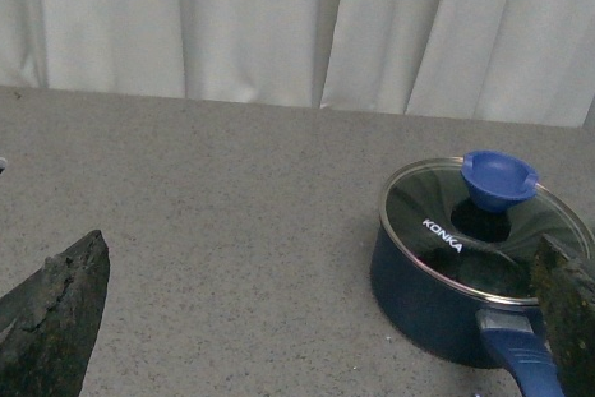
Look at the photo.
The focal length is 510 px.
1. To get the lid at [479, 250] more centred, should the arm rotate the camera a bit right?
Yes.
2. Suppose the lid at [479, 250] was the goal and the gripper had been traveling to the right as the camera sees it. Has it overshot or stopped short?
Stopped short.
